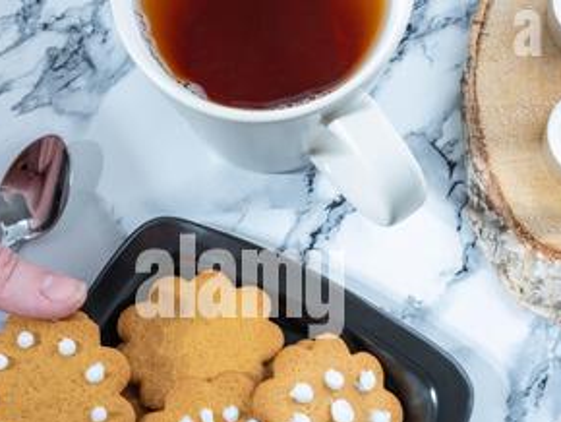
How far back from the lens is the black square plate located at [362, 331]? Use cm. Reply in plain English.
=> The camera sees the black square plate located at [362, 331] at a depth of 61.7 centimeters.
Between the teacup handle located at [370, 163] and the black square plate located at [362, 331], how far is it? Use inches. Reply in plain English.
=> The distance separating the black square plate located at [362, 331] and the teacup handle located at [370, 163] is roughly 3.2 inches.
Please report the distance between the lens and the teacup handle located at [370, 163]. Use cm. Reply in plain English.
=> Relative to the camera, the teacup handle located at [370, 163] sits at a depth of 55.5 centimeters.
